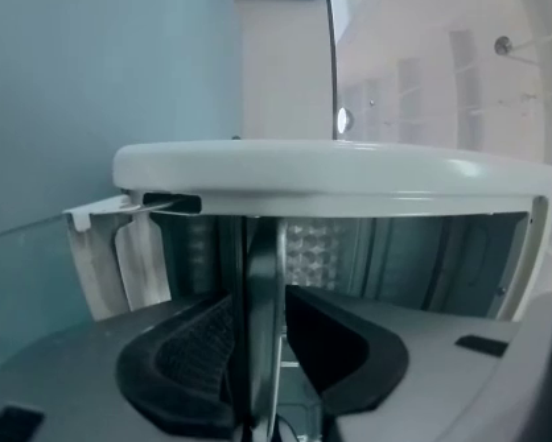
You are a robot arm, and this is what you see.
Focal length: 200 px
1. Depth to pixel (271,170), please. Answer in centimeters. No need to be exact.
Approx. 7 centimeters.
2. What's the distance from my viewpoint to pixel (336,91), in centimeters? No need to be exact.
Approx. 43 centimeters.
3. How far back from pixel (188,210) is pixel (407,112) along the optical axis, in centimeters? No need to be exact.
Approx. 299 centimeters.
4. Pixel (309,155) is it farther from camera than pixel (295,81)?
Nope.
